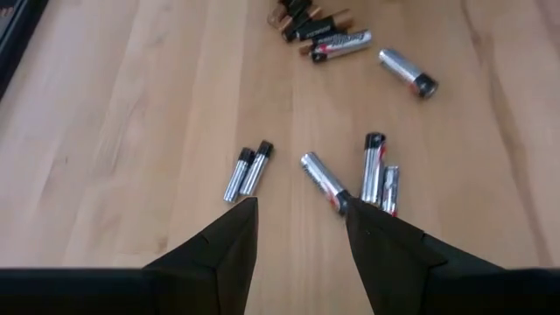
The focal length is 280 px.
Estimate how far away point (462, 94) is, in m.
0.20
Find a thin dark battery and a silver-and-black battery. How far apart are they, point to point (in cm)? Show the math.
Thin dark battery: pixel (423, 84), depth ≈ 19.7 cm
Silver-and-black battery: pixel (246, 158), depth ≈ 21.1 cm
Gap across the image ≈ 13.6 cm
Depth gap = 21.1 - 19.7 = 1.4 cm
Total distance = √(gap across the image² + depth gap²) = √(13.6² + 1.4²) = 13.7 cm
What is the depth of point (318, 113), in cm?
22.1
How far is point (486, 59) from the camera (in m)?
0.20
